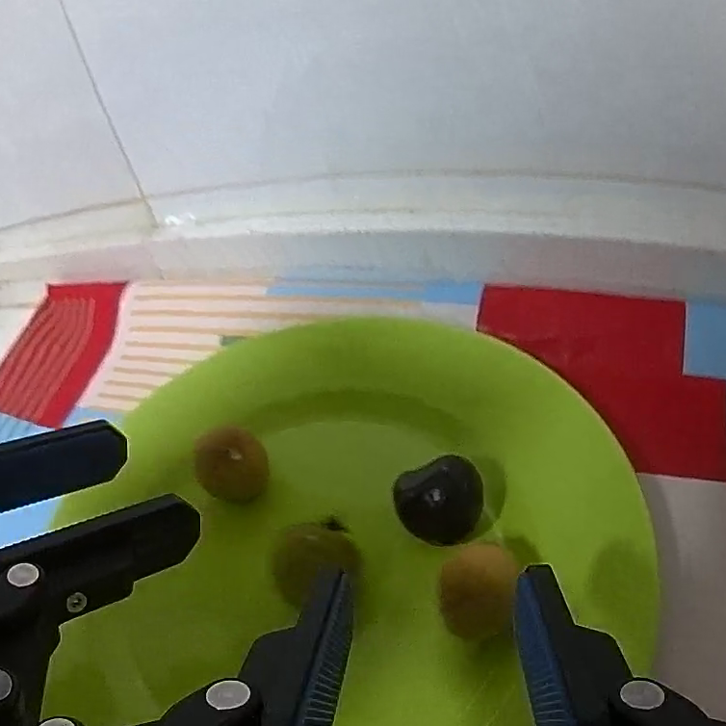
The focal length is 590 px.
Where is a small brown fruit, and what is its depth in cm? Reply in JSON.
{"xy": [309, 550], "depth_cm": 17.2}
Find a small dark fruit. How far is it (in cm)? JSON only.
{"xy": [437, 502], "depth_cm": 17.8}
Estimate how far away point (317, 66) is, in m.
0.21
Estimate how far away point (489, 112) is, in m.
0.21
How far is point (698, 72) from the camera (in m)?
0.17
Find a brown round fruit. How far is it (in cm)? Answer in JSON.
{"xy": [229, 458], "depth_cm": 20.1}
